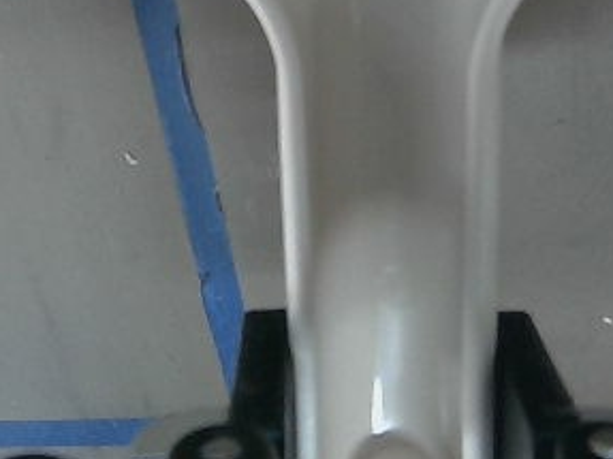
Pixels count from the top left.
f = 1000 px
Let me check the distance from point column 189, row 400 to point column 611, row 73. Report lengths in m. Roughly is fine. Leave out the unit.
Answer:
0.14
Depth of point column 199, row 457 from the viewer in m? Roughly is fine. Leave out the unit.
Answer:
0.11
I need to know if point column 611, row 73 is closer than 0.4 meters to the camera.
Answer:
Yes
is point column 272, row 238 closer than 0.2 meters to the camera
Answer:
No
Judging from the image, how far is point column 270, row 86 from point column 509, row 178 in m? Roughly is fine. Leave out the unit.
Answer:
0.06
